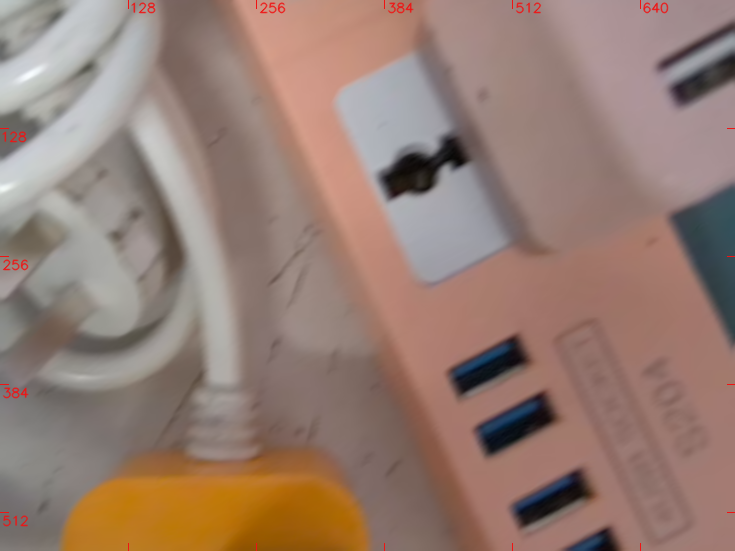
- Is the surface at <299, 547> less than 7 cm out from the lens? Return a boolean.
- False
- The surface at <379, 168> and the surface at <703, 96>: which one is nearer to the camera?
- The surface at <703, 96>
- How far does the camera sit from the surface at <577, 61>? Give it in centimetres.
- 8.0 cm
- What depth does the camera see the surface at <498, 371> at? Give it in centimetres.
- 12.3 cm
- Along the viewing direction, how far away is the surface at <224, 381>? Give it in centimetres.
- 12.8 cm
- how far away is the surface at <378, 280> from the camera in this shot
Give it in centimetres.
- 12.1 cm
